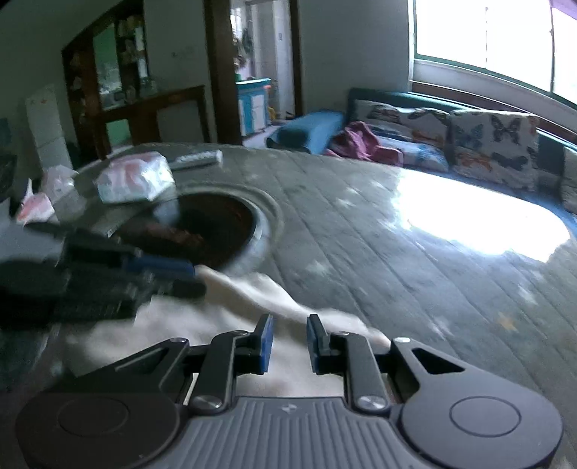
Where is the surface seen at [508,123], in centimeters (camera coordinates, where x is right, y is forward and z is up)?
(131.5, 120.0, 70.0)

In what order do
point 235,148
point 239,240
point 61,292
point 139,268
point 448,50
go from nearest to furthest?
point 61,292, point 139,268, point 239,240, point 235,148, point 448,50

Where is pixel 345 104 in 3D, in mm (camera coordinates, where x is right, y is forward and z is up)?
(411, 1844, 947)

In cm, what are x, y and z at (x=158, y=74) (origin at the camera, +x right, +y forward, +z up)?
(-133.1, 232.5, 167.3)

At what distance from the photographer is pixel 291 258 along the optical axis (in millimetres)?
296

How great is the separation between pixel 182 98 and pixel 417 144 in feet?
6.486

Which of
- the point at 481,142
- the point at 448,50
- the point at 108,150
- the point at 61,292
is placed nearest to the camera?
the point at 61,292

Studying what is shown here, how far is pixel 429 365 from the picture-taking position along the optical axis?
0.071 meters

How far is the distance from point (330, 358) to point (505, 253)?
1.073 ft

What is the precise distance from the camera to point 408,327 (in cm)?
21.1

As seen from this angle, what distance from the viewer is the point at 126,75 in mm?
2619

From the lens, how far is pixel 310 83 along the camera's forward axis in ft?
6.165

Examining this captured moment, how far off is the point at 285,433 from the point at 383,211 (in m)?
0.360

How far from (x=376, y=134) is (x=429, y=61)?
3.924 ft

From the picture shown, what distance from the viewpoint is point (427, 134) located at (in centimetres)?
148.2

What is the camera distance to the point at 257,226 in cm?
35.8

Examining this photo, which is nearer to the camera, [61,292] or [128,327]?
[61,292]

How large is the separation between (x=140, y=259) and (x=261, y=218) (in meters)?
0.206

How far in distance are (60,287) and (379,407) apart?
0.478ft

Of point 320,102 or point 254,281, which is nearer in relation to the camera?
point 254,281

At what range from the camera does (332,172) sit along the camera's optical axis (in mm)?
491

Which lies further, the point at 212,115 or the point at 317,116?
the point at 212,115

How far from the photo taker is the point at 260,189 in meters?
0.449
